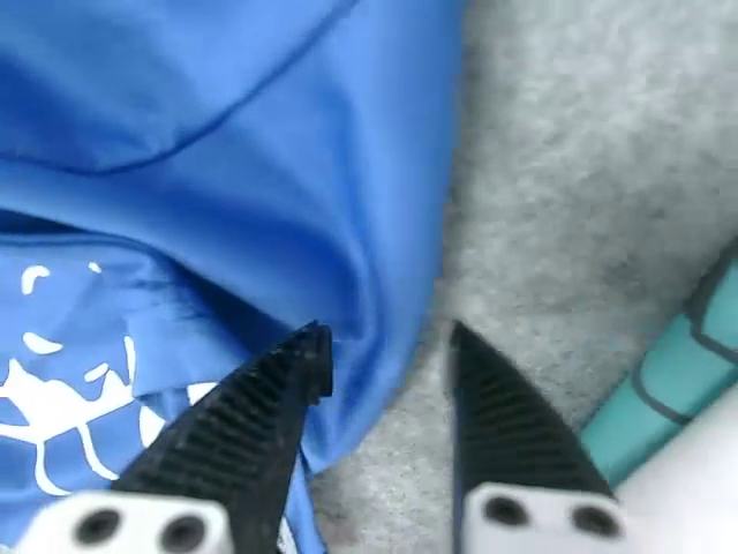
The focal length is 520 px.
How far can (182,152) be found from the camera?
11.9 centimetres

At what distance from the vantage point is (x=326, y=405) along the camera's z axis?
0.507 ft

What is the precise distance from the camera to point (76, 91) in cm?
11.3

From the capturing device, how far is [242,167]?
11.9 cm

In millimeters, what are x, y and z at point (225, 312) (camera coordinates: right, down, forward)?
(-37, 11, 139)

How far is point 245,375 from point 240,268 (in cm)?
3.0

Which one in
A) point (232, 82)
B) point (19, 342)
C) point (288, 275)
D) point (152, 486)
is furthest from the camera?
point (19, 342)

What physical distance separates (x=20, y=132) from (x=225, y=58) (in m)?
0.053

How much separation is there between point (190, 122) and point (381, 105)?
0.043 m

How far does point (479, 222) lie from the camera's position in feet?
0.388

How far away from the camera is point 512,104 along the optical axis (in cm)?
10.3

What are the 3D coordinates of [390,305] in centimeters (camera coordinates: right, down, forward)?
(0.7, 0.8, 12.9)

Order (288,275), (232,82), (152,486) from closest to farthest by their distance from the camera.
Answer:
(152,486) → (232,82) → (288,275)

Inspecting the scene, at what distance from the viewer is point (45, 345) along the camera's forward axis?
0.506 feet

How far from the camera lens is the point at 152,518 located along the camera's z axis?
0.072 m

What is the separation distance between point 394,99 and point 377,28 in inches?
0.50

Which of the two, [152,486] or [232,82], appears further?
[232,82]

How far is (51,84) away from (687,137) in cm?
13.1

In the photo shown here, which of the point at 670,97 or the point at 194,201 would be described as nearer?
the point at 670,97

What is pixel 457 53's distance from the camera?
0.097 metres

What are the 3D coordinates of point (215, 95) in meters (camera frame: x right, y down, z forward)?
(-0.031, -0.036, 0.109)

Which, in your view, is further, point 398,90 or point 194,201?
point 194,201

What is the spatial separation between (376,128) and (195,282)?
0.063 metres
